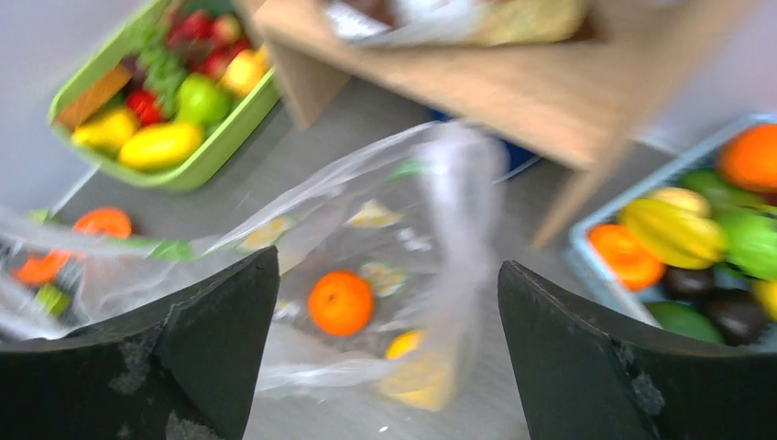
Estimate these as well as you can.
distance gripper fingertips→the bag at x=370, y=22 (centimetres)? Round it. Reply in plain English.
My estimate: 25 cm.
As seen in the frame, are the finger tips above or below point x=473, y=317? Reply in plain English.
The finger tips appear above point x=473, y=317 in the frame.
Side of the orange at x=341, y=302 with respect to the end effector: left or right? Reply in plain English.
Left for the orange at x=341, y=302.
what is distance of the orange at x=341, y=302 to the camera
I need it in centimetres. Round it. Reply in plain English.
The camera is 44 cm from the orange at x=341, y=302.
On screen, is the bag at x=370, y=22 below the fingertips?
No.
